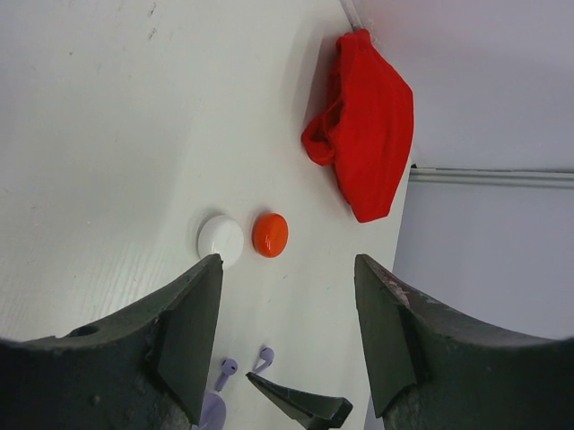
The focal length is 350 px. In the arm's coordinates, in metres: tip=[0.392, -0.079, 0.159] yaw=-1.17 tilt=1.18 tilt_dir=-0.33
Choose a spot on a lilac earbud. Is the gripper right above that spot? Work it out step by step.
Lilac earbud: at (230, 366)
Going straight down, the gripper lands at: (93, 231)
Offset right in the picture ≈ 0.122 m
Offset up in the picture ≈ -0.155 m
Picture right, in the arm's axes = (cos(yaw), sin(yaw)) = (cos(-1.17), sin(-1.17)) = (0.390, -0.921)
Picture up, in the arm's axes = (-sin(yaw), cos(yaw)) = (0.921, 0.390)
Move = offset right · picture right + offset up · picture up = 0.122 · (0.390, -0.921) + (-0.155) · (0.921, 0.390) = (-0.095, -0.173) m
Goal = tip + move = (0.392, -0.079) + (-0.095, -0.173) = (0.297, -0.252) m
Distance to move = √((-0.095)² + (-0.173)²) = 0.197 m
Lined up (within 0.02 m)? 0.197 ≥ 0.02, so no
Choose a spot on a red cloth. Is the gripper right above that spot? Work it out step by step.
Red cloth: at (361, 136)
Going straight down, the gripper lands at: (93, 231)
Offset right in the picture ≈ 0.307 m
Offset up in the picture ≈ 0.082 m
Picture right, in the arm's axes = (cos(yaw), sin(yaw)) = (cos(-1.17), sin(-1.17)) = (0.390, -0.921)
Picture up, in the arm's axes = (-sin(yaw), cos(yaw)) = (0.921, 0.390)
Move = offset right · picture right + offset up · picture up = 0.307 · (0.390, -0.921) + 0.082 · (0.921, 0.390) = (0.195, -0.251) m
Goal = tip + move = (0.392, -0.079) + (0.195, -0.251) = (0.587, -0.330) m
Distance to move = √(0.195² + (-0.251)²) = 0.318 m
Lined up (within 0.02 m)? 0.318 ≥ 0.02, so no
